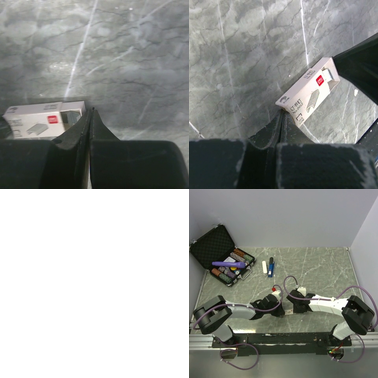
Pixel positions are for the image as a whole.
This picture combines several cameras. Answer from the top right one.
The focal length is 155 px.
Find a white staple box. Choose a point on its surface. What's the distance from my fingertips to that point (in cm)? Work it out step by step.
Where the fingertips would meet: at (283, 113), depth: about 14.9 cm
White staple box: at (308, 91), depth: about 14.3 cm
Ahead = object depth - fingertip depth = 14.3 - 14.9 = -0.6 cm
Right of the fingertips: about 2.4 cm
Down from the fingertips: about -2.1 cm
Straight-line distance = sqrt(ahead^2 + right^2 + down^2) = sqrt((-0.6)^2 + 2.4^2 + (-2.1)^2) = 3.2 cm
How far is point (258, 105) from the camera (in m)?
0.140
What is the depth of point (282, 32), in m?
0.142
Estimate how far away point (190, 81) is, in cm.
11.1
